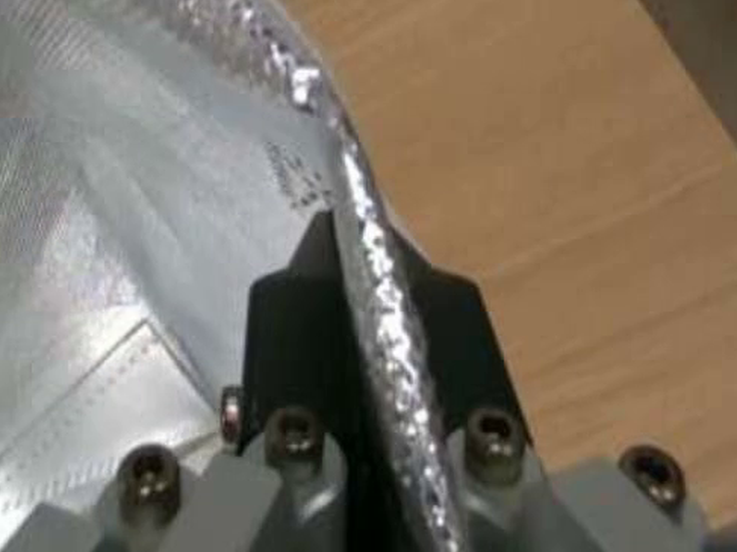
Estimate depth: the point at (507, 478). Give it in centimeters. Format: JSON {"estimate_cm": 9}
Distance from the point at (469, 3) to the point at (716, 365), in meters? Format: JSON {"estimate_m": 0.26}
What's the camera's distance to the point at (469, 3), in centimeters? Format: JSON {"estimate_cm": 53}
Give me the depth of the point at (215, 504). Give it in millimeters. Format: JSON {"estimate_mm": 80}
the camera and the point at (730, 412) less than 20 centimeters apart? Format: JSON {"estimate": false}
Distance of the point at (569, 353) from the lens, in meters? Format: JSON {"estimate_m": 0.39}
